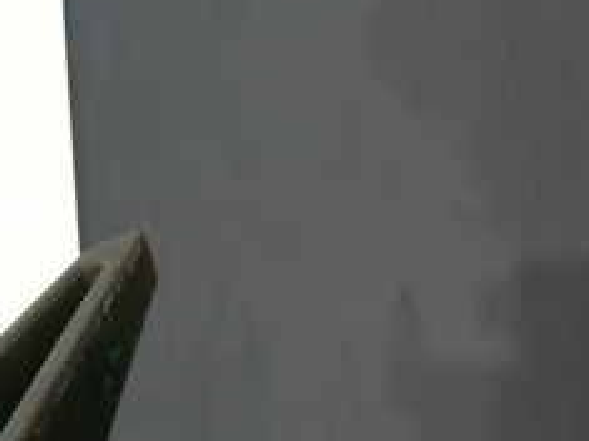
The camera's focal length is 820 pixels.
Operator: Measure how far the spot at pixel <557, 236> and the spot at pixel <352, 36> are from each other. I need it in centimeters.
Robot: 13.3 centimetres
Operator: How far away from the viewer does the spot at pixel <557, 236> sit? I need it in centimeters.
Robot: 35.7 centimetres
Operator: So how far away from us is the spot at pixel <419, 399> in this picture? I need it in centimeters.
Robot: 37.6 centimetres
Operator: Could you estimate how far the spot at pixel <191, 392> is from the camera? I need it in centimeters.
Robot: 41.1 centimetres
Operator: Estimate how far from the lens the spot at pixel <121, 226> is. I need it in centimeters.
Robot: 42.4 centimetres
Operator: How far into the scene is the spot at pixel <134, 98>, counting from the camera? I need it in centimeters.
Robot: 42.2 centimetres
